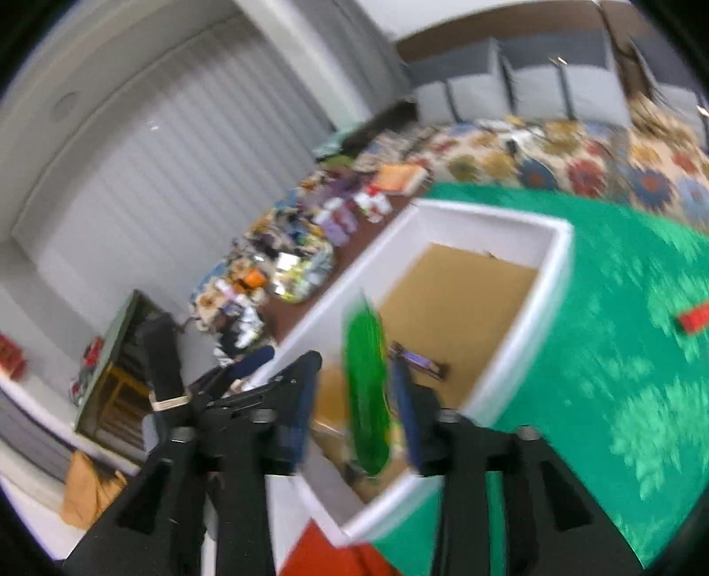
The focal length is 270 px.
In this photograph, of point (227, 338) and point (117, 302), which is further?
point (117, 302)

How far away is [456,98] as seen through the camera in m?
1.042

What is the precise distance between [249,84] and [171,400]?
10.672ft

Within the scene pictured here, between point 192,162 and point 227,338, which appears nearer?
point 227,338

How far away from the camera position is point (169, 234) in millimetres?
2401

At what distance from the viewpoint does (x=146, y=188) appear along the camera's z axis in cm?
208.6

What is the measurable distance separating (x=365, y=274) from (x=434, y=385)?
0.781 feet

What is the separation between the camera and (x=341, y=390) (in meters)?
0.455

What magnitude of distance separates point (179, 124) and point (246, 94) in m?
0.783

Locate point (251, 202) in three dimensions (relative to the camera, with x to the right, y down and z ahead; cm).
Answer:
(-110.1, -100.1, 276.4)

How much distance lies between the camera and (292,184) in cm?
291.2

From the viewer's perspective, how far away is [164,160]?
2.078m

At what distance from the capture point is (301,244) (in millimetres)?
990

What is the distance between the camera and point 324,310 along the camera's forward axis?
484mm

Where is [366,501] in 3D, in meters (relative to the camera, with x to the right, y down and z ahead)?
(0.021, 0.297, 0.310)

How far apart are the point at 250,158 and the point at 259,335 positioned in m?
2.520

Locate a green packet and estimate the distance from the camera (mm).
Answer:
[365, 394], 124 mm

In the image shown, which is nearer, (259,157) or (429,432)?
(429,432)
